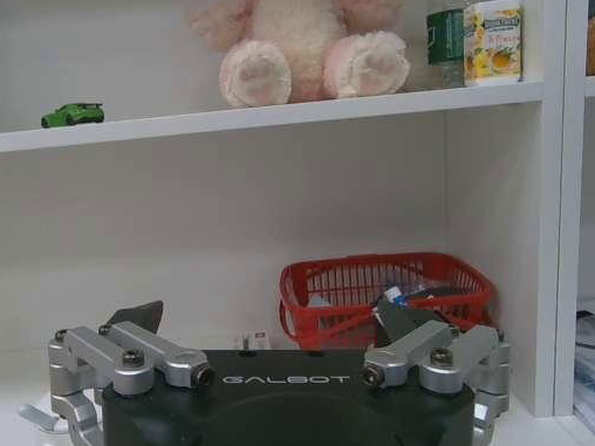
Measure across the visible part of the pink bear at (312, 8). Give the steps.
Actual span ≈ 23.9 cm
Edge pixels: (193, 14), (402, 4)
Apparent span = √((402 − 193)² + (14 − 4)²) = 209 px
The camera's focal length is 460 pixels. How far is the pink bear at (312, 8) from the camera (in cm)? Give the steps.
Distance = focal length × actual span ÷ apparent span = 460 × 23.9 ÷ 209 = 52.6 cm
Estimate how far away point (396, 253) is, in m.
0.700
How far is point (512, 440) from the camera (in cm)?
45.4
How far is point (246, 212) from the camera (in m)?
0.696
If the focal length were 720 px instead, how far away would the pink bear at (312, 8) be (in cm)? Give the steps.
Distance = focal length × actual span ÷ apparent span = 720 × 23.9 ÷ 209 = 82.3 cm
